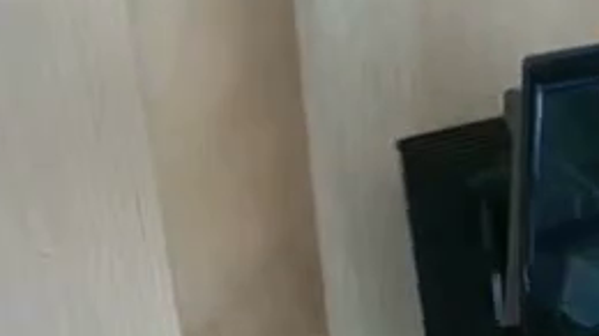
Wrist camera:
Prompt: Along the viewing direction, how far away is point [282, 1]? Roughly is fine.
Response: about 7 inches

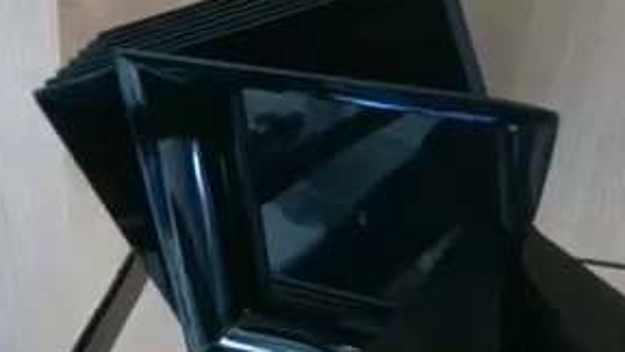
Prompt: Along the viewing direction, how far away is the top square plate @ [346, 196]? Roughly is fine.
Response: about 4 inches

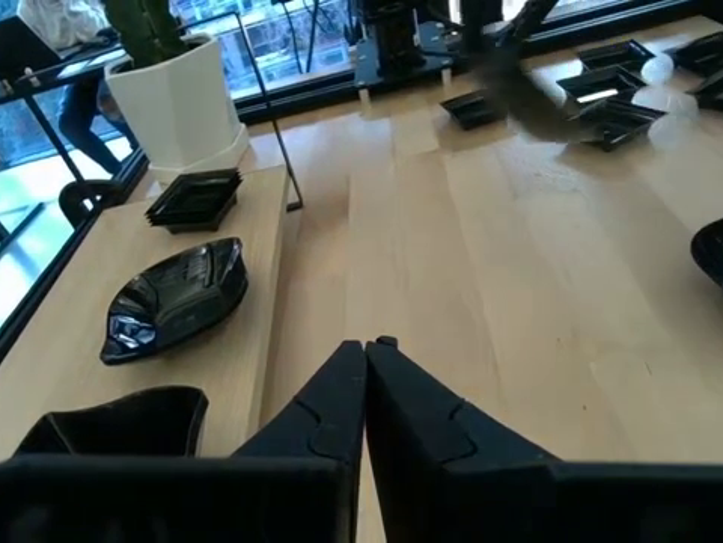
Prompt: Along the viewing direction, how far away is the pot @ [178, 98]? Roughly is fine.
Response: about 20 inches

